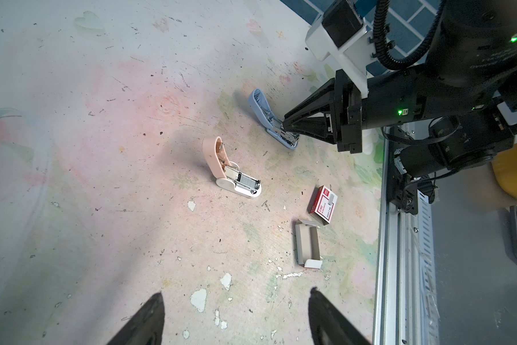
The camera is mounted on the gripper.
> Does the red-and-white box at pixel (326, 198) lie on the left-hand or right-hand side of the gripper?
right
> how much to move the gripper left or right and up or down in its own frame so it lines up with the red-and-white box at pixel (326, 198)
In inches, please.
right by 5.8, down by 2.5
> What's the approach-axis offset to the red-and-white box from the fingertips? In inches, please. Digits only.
8.0
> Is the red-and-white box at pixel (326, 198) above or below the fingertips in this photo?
above
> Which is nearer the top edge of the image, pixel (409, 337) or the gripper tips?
the gripper tips
